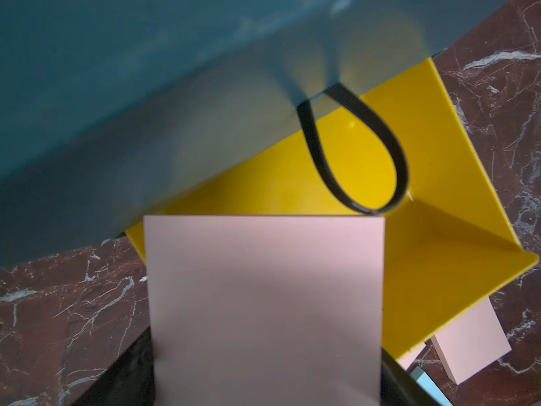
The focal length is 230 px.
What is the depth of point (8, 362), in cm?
23.5
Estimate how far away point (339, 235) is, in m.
0.07
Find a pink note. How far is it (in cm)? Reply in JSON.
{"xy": [267, 289], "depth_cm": 7.0}
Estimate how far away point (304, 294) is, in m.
0.07
